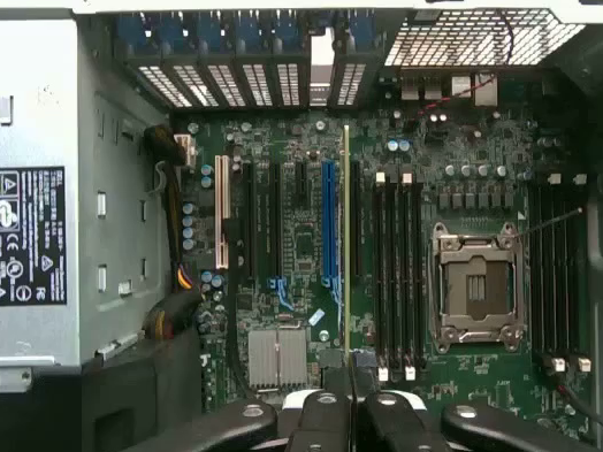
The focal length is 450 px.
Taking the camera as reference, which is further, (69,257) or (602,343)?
(602,343)

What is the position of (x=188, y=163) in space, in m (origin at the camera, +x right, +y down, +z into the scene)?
(-0.089, -0.049, 0.359)

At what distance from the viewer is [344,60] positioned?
0.268 meters

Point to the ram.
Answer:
(346, 243)

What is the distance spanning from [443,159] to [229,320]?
0.684 ft

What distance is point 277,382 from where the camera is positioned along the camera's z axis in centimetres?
35.1

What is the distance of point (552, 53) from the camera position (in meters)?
0.302

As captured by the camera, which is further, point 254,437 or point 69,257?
point 69,257

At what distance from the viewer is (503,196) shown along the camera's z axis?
0.353m

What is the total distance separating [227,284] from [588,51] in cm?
30.0

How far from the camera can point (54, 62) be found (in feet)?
0.713

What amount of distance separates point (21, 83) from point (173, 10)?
0.259 feet

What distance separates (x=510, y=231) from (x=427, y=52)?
155 mm

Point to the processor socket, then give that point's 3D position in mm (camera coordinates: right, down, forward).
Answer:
(476, 289), at (138, 50, 351)

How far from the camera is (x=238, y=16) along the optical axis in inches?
9.38

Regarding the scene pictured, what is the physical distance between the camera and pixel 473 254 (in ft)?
1.158

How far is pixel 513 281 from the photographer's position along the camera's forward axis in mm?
352

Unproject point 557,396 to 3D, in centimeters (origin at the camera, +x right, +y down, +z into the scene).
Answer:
(20.4, 13.6, 35.1)

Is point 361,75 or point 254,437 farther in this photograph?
point 361,75
